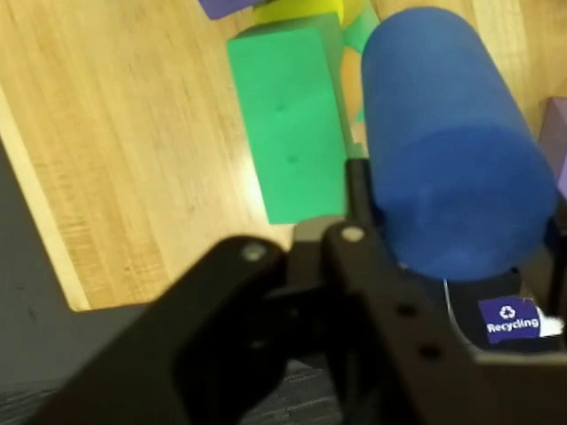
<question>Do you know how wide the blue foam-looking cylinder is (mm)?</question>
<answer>36</answer>
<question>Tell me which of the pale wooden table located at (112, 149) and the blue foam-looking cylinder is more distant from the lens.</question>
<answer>pale wooden table</answer>
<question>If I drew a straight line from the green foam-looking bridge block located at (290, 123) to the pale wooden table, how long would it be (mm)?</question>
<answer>284</answer>
